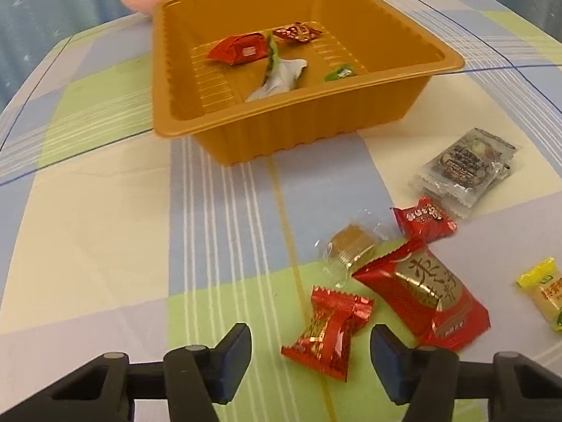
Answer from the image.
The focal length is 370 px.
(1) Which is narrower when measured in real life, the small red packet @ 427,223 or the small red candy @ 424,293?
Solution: The small red packet
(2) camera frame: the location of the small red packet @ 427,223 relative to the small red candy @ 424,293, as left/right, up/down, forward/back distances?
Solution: Right by 1.4 centimetres; up by 3.4 centimetres; forward by 4.1 centimetres
